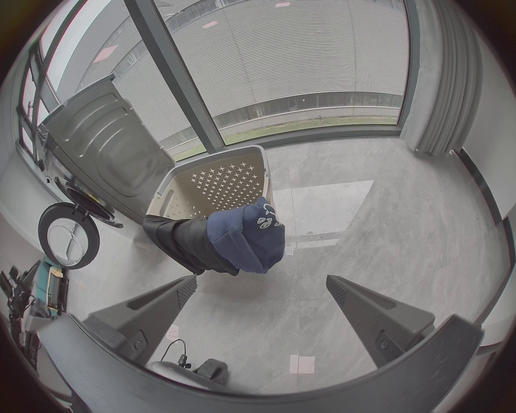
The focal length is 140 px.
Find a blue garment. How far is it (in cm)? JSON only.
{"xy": [248, 234], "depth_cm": 25.3}
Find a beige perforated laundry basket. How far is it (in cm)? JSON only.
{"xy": [226, 180], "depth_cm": 51.2}
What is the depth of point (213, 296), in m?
0.51
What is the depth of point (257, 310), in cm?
44.5
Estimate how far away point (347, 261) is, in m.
0.45
